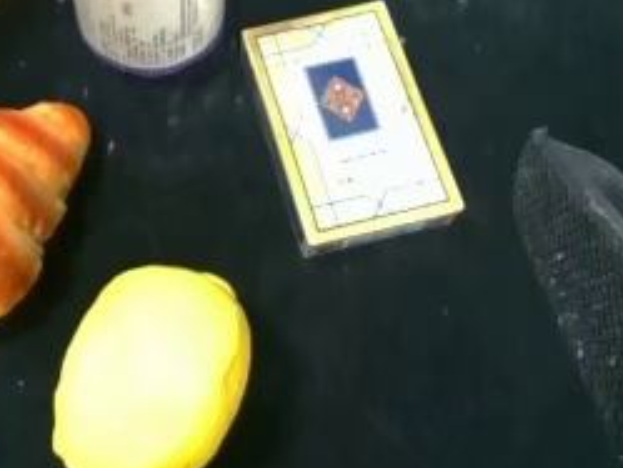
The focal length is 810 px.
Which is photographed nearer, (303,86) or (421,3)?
(303,86)

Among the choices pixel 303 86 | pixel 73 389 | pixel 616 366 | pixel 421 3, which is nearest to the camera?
pixel 616 366

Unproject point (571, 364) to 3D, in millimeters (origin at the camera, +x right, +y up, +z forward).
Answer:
(93, -48, 324)

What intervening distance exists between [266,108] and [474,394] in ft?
0.437

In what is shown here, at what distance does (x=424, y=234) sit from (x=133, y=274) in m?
0.124

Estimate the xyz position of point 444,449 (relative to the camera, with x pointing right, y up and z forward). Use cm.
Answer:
(4.5, -7.7, 30.6)

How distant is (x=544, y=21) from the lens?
37.7 centimetres

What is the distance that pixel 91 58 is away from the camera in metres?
0.341

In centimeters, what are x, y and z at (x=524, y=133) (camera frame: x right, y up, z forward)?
(8.5, 4.2, 35.6)

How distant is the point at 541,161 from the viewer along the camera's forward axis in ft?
0.393

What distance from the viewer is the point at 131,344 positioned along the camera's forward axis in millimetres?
250

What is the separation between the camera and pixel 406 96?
1.100ft

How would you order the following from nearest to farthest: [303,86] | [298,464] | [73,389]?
[73,389]
[298,464]
[303,86]

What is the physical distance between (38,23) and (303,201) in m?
0.145

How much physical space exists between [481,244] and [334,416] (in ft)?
0.298

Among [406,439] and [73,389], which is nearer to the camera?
[73,389]

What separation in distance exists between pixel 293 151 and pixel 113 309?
103mm

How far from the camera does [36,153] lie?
11.54 inches

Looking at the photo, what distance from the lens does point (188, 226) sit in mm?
321

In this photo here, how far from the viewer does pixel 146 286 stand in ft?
0.852

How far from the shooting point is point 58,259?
0.309 metres

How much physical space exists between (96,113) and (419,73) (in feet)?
0.457
